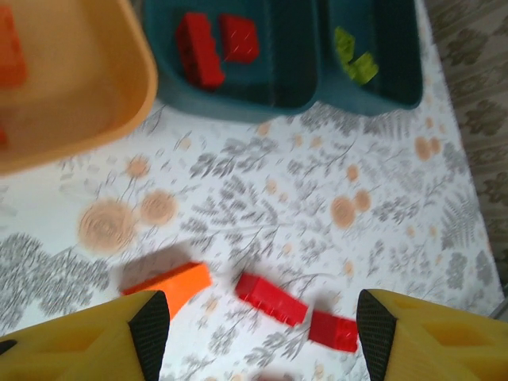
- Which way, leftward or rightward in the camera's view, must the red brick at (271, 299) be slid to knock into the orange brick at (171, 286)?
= leftward
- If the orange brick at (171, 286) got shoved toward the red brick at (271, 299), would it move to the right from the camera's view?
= yes
